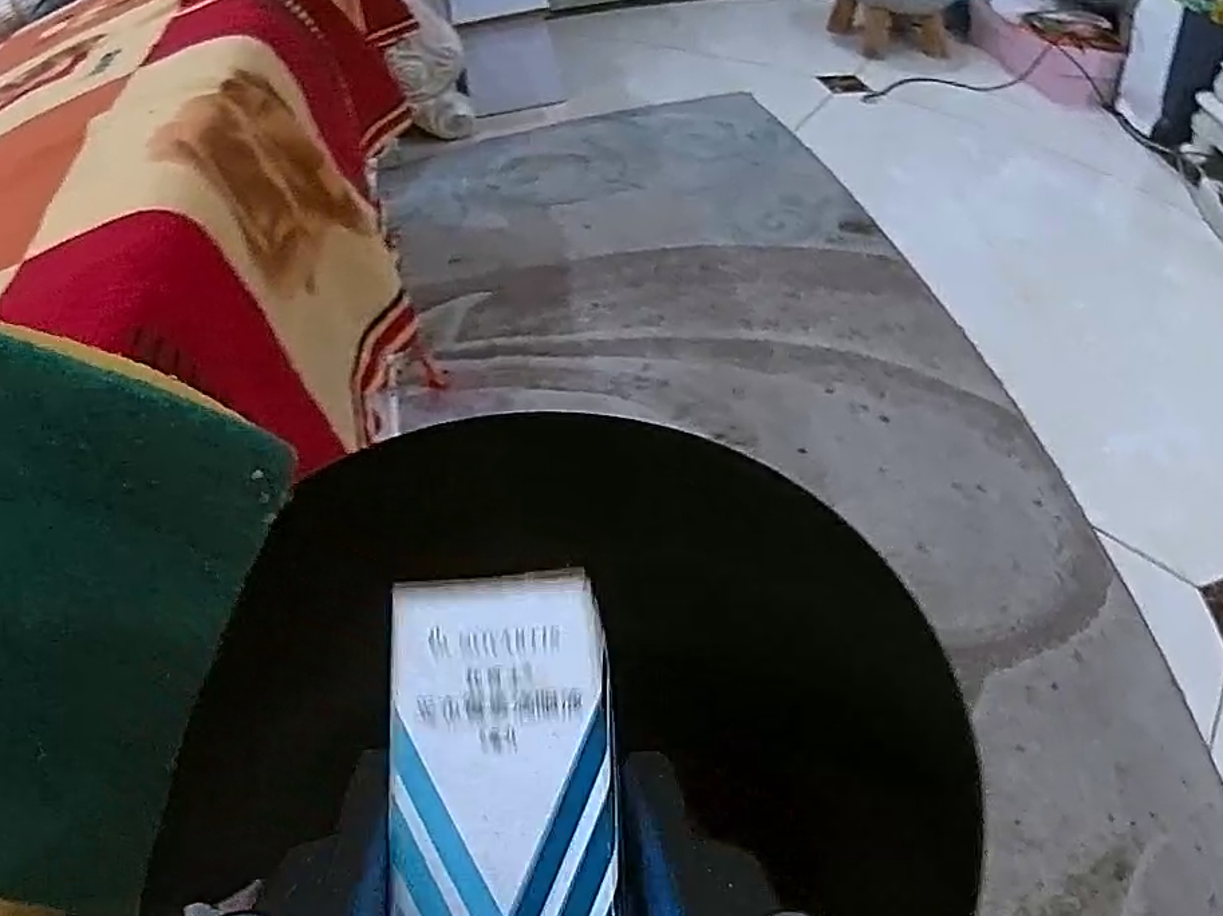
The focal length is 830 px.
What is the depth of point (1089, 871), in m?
0.501
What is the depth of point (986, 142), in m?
1.053
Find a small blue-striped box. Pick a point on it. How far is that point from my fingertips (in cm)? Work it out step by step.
Where the fingertips would meet: at (505, 798), depth ≈ 12.9 cm
Small blue-striped box: at (502, 800), depth ≈ 9.4 cm
Forward = object depth − fingertip depth = 9.4 − 12.9 = -3.5 cm
Right of the fingertips ≈ -0.1 cm
Down from the fingertips ≈ -1.0 cm
Straight-line distance = √(forward² + right² + down²) = √((-3.5)² + (-0.1)² + (-1.0)²) = 3.6 cm
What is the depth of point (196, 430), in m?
0.115
